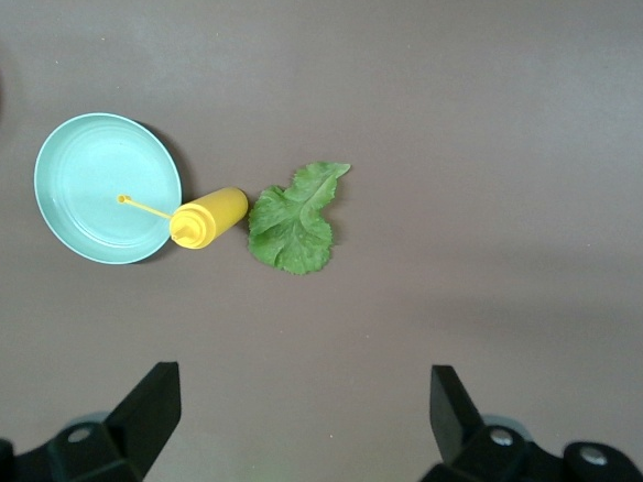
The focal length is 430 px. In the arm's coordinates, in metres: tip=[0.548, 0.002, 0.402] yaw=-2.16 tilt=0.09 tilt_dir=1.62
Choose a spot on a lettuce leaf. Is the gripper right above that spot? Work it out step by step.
Lettuce leaf: at (289, 231)
Going straight down, the gripper lands at: (348, 213)
Gap right in the picture: about -0.077 m
Gap up in the picture: about -0.023 m
Picture right, in the arm's axes = (cos(yaw), sin(yaw)) = (cos(-2.16), sin(-2.16)) = (-0.556, -0.831)
Picture up, in the arm's axes = (-sin(yaw), cos(yaw)) = (0.831, -0.556)
Move = gap right * picture right + gap up * picture up = -0.077 * (-0.556, -0.831) + (-0.023) * (0.831, -0.556) = (0.024, 0.077) m
Target = tip + move = (0.548, 0.002) + (0.024, 0.077) = (0.572, 0.079) m
Distance to move = sqrt(0.024^2 + 0.077^2) = 0.081 m
Lined up (within 0.02 m)? 0.081 >= 0.02, so no
